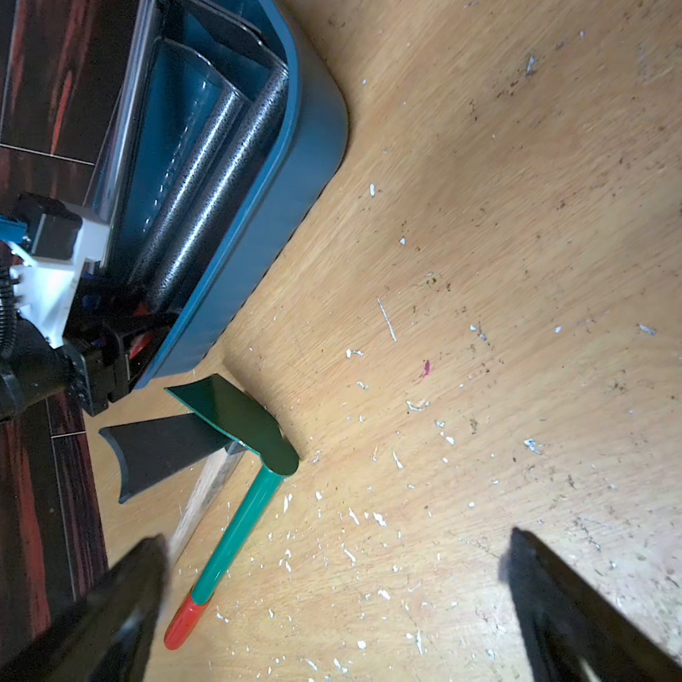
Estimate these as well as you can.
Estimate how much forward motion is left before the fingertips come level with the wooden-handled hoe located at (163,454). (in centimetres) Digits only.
16.9
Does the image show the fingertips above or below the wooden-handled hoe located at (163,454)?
Below.
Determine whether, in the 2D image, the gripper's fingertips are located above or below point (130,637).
Above.
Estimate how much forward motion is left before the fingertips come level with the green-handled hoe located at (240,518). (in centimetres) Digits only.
18.7
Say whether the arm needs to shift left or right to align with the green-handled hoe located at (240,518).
left
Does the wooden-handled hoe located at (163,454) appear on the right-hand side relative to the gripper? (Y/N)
N.
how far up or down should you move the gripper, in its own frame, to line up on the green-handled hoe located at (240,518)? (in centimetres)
21.5 down
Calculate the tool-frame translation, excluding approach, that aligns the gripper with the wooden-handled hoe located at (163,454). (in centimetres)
13.1 to the left, 12.4 down
